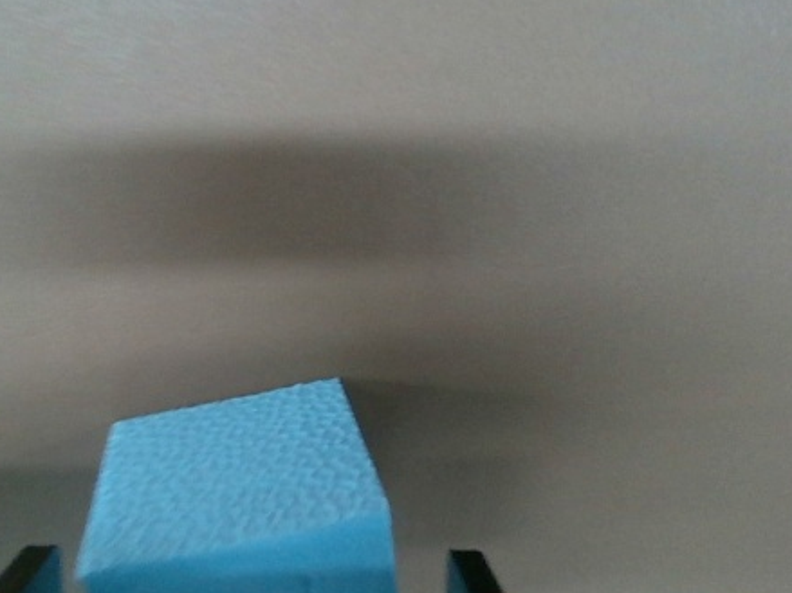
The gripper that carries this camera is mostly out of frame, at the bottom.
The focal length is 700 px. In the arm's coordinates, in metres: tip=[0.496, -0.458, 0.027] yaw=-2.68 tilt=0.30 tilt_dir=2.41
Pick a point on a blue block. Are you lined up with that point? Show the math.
Blue block: pixel (249, 557)
Going straight down, the gripper lands at: (255, 567)
Error right in the picture ≈ -0.001 m
Error up in the picture ≈ 0.028 m
Picture right, in the arm's axes = (cos(yaw), sin(yaw)) = (cos(-2.68), sin(-2.68)) = (-0.895, -0.445)
Picture up, in the arm's axes = (-sin(yaw), cos(yaw)) = (0.445, -0.895)
Move = error right × picture right + error up × picture up = -0.001 × (-0.895, -0.445) + 0.028 × (0.445, -0.895) = (0.013, -0.025) m
New position = tip + move = (0.496, -0.458) + (0.013, -0.025) = (0.509, -0.483) m
Length of the move = √(0.013² + (-0.025)²) = 0.028 m
Lined up (within 0.02 m)? 0.028 ≥ 0.02, so no
